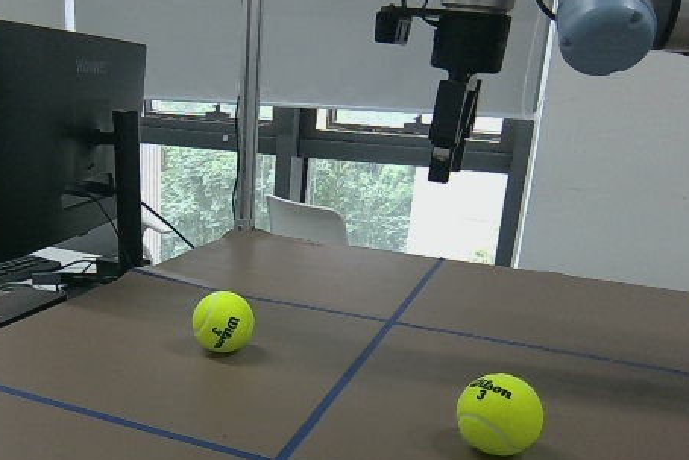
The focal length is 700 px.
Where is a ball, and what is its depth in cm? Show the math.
Location: (500, 409)
Edges: (457, 415), (544, 415)
Span in the image = 544 - 457 = 87 px
Real span ≈ 6.8 cm
Depth = focal length * real span / span in the image = 700 * 6.8 / 87 = 54.7 cm
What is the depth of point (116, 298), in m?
0.948
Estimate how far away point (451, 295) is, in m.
1.032
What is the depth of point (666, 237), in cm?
212.7
